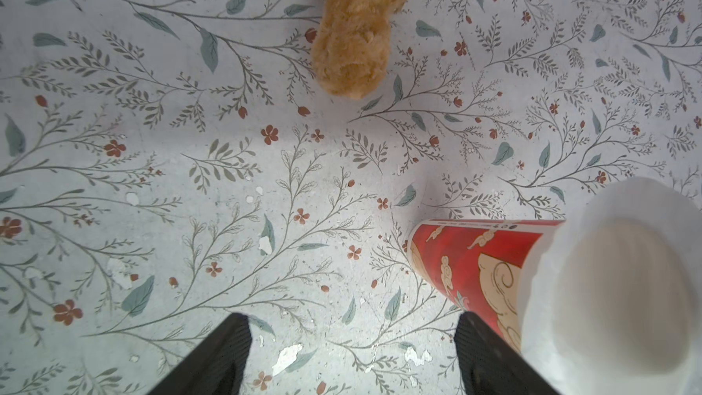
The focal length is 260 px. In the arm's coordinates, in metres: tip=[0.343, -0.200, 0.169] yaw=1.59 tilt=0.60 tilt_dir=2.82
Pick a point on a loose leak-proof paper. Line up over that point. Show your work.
Loose leak-proof paper: pixel (652, 204)
Going straight down, the gripper lands at: (321, 248)
Gap right in the image: about 0.129 m
Gap up in the image: about 0.040 m
Image right, in the arm's axes = (cos(yaw), sin(yaw)) = (cos(1.59), sin(1.59)) = (-0.019, 1.000)
Image up, in the arm's axes = (-sin(yaw), cos(yaw)) = (-1.000, -0.019)
Move = gap right * image right + gap up * image up = 0.129 * (-0.019, 1.000) + 0.040 * (-1.000, -0.019) = (-0.042, 0.128) m
Goal = tip + move = (0.343, -0.200) + (-0.042, 0.128) = (0.301, -0.072) m
Length of the move = sqrt((-0.042)^2 + 0.128^2) = 0.135 m
Already lined up (within 0.02 m)? 0.135 >= 0.02, so no
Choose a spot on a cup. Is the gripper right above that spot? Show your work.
Cup: pixel (468, 266)
Going straight down, the gripper lands at: (321, 248)
Gap right in the image: about 0.081 m
Gap up in the image: about 0.004 m
Image right, in the arm's axes = (cos(yaw), sin(yaw)) = (cos(1.59), sin(1.59)) = (-0.019, 1.000)
Image up, in the arm's axes = (-sin(yaw), cos(yaw)) = (-1.000, -0.019)
Move = gap right * image right + gap up * image up = 0.081 * (-0.019, 1.000) + 0.004 * (-1.000, -0.019) = (-0.006, 0.081) m
Goal = tip + move = (0.343, -0.200) + (-0.006, 0.081) = (0.337, -0.119) m
Length of the move = sqrt((-0.006)^2 + 0.081^2) = 0.081 m
Lined up (within 0.02 m)? 0.081 >= 0.02, so no
